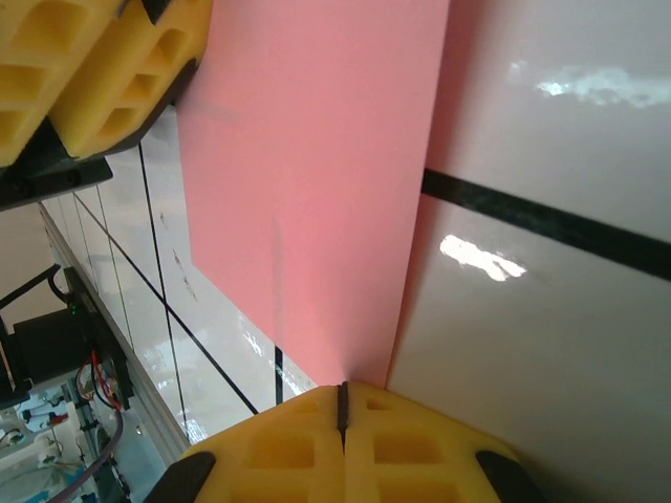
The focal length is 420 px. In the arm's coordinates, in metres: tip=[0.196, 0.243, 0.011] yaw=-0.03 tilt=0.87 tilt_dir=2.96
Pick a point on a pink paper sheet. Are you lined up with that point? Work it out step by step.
Pink paper sheet: at (306, 107)
Going straight down, the gripper lands at: (358, 400)
Offset right in the picture ≈ -0.012 m
Offset up in the picture ≈ 0.064 m
Picture right, in the arm's axes = (cos(yaw), sin(yaw)) = (cos(-0.03), sin(-0.03)) = (1.000, -0.030)
Picture up, in the arm's axes = (-sin(yaw), cos(yaw)) = (0.030, 1.000)
Move = offset right * picture right + offset up * picture up = -0.012 * (1.000, -0.030) + 0.064 * (0.030, 1.000) = (-0.010, 0.064) m
Target = tip + move = (0.196, 0.243) + (-0.010, 0.064) = (0.186, 0.307) m
Distance to move = sqrt((-0.010)^2 + 0.064^2) = 0.065 m
Lined up (within 0.02 m)? 0.065 >= 0.02, so no
